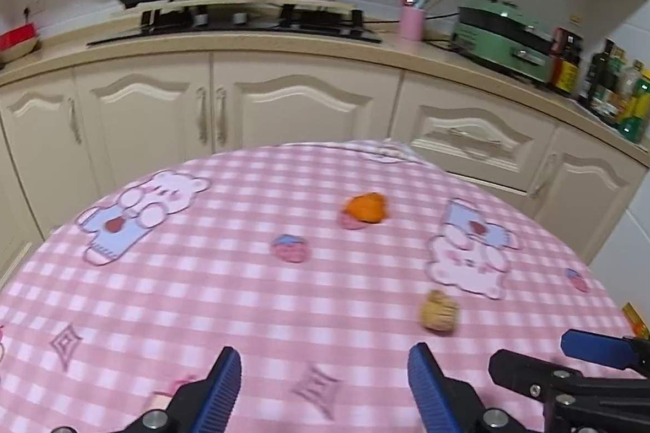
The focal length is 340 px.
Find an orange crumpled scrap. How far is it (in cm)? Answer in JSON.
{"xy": [365, 208], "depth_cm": 28.6}
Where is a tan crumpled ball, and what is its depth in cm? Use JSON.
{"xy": [441, 312], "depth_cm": 20.5}
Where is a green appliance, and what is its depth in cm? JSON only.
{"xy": [506, 34], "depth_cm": 60.1}
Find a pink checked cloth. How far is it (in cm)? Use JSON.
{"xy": [264, 337], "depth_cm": 19.5}
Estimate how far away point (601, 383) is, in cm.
9.4
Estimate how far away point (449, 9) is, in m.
0.840
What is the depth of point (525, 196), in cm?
78.0
